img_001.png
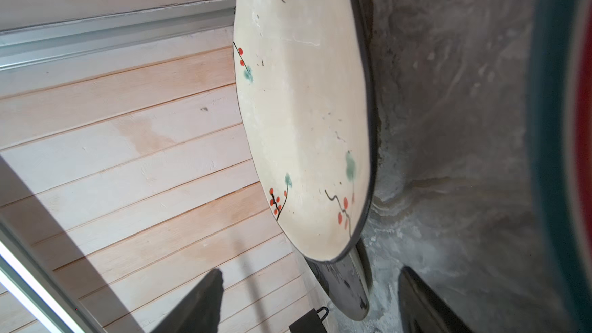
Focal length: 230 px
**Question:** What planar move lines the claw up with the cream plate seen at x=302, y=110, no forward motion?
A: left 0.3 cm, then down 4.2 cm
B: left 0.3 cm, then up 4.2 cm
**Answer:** B

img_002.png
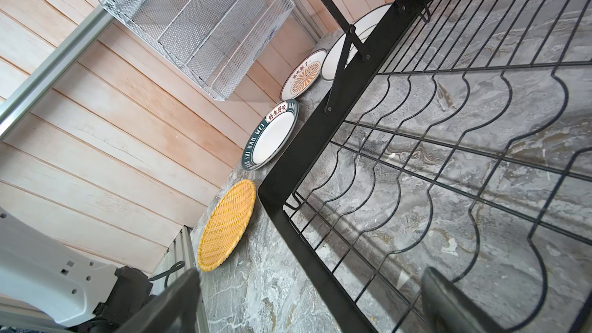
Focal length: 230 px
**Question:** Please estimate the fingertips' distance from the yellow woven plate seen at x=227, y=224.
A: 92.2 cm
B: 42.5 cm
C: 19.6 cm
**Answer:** B

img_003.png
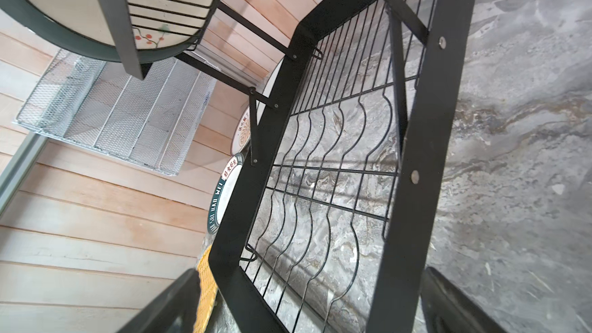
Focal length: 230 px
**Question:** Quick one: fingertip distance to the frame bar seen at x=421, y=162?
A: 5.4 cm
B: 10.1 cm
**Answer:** B

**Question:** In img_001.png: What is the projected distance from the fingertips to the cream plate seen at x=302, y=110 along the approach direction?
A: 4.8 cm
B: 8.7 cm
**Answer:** B

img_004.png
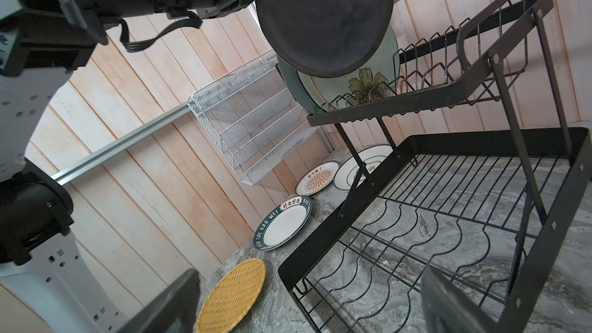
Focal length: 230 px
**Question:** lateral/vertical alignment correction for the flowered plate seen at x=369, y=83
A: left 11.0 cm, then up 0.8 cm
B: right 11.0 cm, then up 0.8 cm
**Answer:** B

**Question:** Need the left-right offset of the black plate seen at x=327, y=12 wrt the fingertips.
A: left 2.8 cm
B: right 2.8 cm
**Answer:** B

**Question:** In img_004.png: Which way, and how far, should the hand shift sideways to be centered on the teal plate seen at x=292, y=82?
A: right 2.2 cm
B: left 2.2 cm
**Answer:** B

